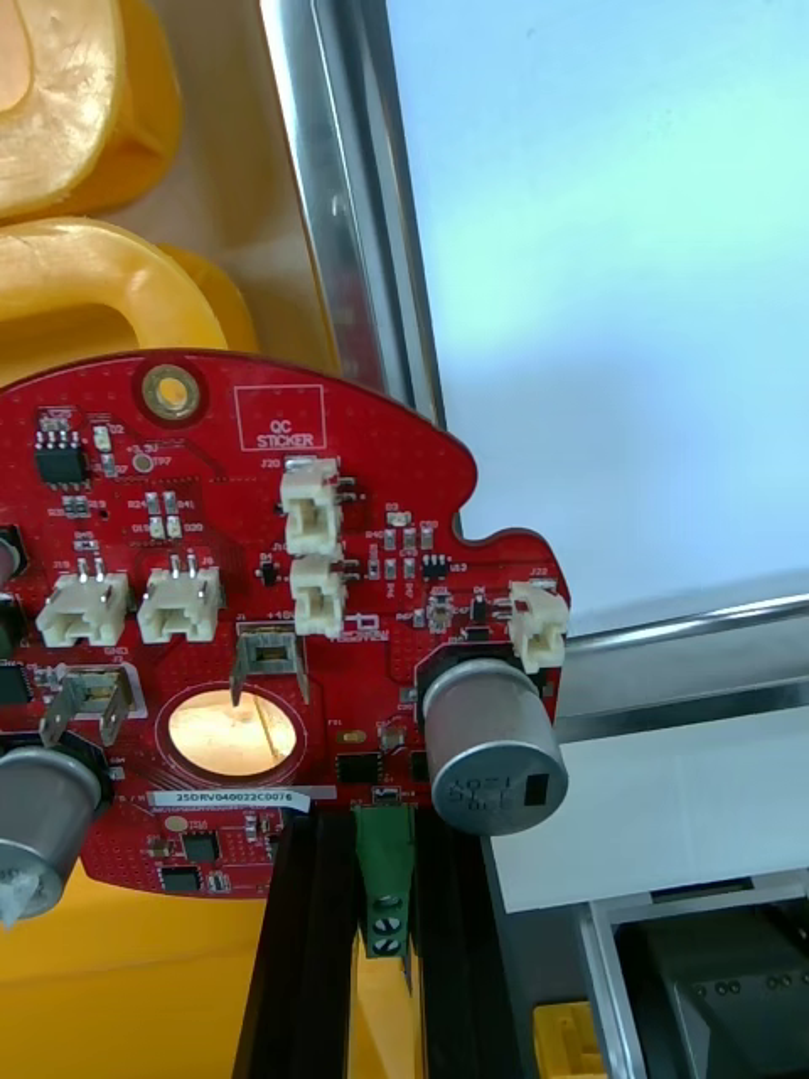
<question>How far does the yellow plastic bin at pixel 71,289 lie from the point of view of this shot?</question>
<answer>It's roughly 12.1 cm from the lens.</answer>
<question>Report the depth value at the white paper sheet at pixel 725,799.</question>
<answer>The white paper sheet at pixel 725,799 sits about 26.9 cm away.</answer>
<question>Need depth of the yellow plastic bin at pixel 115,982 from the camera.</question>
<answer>29.0 cm, roughly.</answer>
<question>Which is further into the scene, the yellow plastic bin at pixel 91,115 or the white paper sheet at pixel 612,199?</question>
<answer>The white paper sheet lies farther out.</answer>
